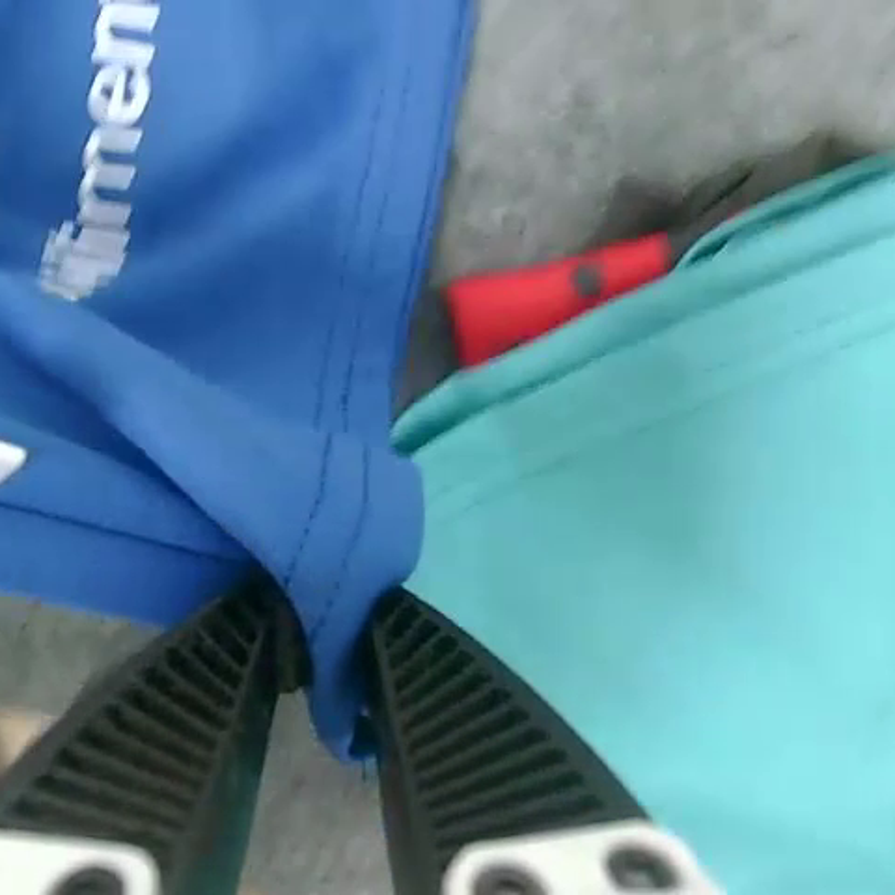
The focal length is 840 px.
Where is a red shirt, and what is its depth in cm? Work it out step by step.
Position in the image: (556, 297)
Edge pixels: (451, 325), (651, 280)
Size in the image = √((651 - 451)² + (325 - 280)²) = 205 px
True size ≈ 5.1 cm
Distance from the camera = focal length × true size / size in the image = 840 × 5.1 / 205 = 20.9 cm
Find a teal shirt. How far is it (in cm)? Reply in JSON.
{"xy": [707, 524], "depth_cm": 17.9}
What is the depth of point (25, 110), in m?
0.192
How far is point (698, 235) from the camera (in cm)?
21.0
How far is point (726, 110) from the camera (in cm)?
23.5
